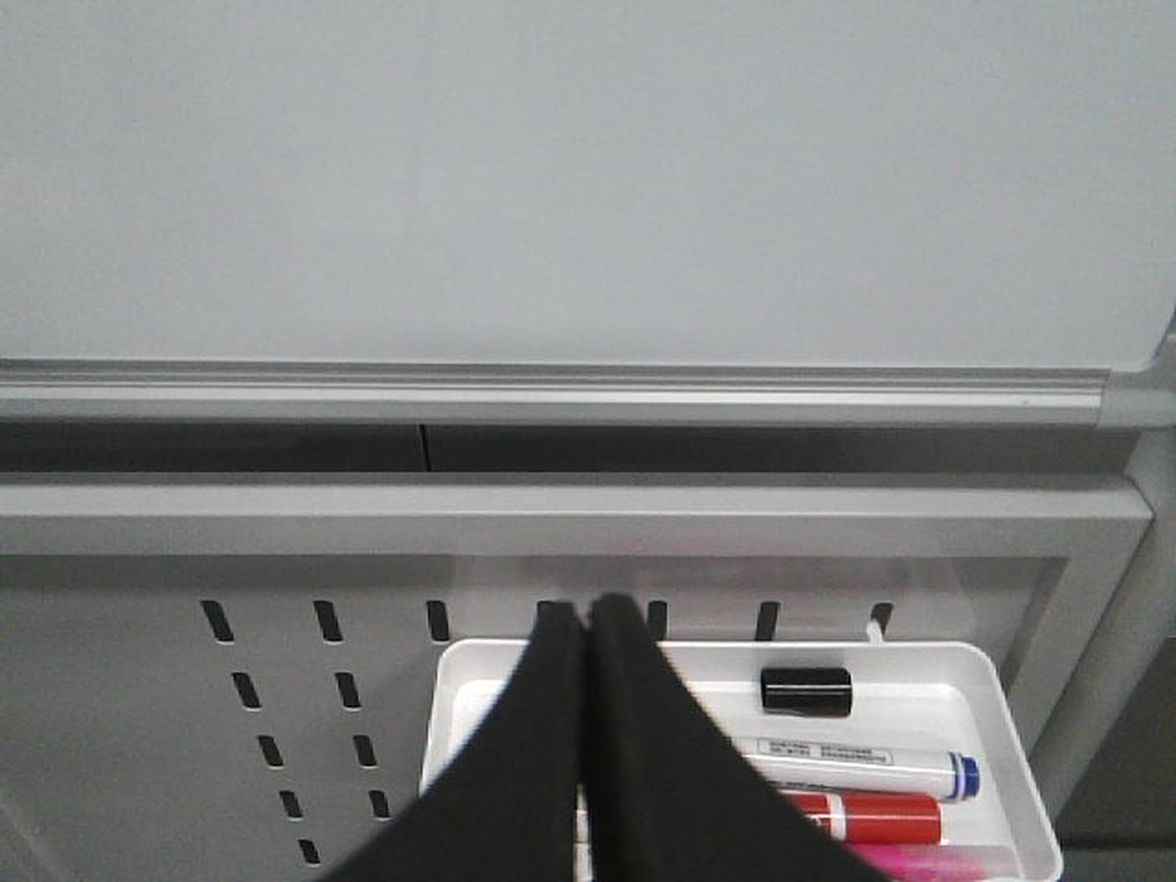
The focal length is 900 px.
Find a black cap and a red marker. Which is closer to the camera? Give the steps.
Black cap: at (807, 691), depth ≈ 32.2 cm
Red marker: at (873, 813), depth ≈ 28.6 cm
Depths: 28.6 < 32.2
Closer to the camera: red marker
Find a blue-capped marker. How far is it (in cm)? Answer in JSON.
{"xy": [864, 757], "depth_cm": 30.4}
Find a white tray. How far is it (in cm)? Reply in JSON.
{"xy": [1002, 689], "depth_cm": 31.1}
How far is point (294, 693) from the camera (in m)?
0.354
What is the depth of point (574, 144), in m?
0.210
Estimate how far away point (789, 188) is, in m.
0.217
